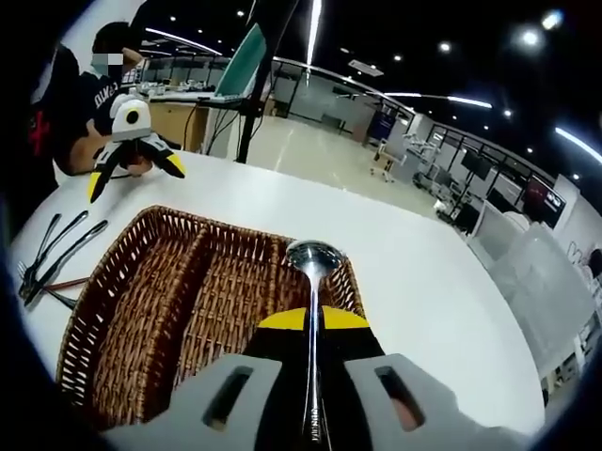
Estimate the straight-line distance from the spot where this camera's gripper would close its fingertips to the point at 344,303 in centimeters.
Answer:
7.0

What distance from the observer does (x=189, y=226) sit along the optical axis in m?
0.200

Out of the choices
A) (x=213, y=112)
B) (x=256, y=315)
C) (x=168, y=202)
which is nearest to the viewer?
(x=256, y=315)

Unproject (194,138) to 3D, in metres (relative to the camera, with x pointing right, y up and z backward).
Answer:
(-1.183, 0.811, -1.644)

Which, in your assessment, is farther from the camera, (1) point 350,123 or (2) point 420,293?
(1) point 350,123

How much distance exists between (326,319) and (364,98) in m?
6.210

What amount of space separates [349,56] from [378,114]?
74.64 inches

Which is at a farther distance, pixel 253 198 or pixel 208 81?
pixel 208 81

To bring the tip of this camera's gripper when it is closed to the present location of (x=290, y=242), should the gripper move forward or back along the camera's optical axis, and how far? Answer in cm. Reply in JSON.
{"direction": "forward", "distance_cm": 8.8}

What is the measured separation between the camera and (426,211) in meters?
3.273

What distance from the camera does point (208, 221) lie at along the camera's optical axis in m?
0.197

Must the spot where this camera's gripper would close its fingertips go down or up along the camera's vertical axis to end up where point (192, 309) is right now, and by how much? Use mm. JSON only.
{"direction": "down", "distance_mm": 32}

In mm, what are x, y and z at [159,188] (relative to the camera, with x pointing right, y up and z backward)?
(-283, 56, -289)

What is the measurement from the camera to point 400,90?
449.7cm

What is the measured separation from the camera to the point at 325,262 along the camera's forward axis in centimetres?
14.2

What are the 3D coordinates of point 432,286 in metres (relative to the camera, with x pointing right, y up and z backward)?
(0.232, -0.130, -0.314)

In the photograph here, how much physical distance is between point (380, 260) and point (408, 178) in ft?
15.188

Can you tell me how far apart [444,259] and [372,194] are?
8.807 feet

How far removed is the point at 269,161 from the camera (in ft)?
9.089

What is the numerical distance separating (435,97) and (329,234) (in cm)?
548.6

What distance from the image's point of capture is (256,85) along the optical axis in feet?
1.815

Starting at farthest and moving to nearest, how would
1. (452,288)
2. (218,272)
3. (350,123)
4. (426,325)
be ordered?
(350,123) → (452,288) → (426,325) → (218,272)

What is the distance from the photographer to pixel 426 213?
126.20 inches

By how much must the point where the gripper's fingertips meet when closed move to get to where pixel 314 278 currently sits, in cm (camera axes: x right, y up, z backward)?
(-0.9, 1.5, -0.2)

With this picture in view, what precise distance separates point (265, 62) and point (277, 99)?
533.3 centimetres

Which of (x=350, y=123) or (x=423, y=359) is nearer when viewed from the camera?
(x=423, y=359)

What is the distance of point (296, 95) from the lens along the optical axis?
4.922 metres
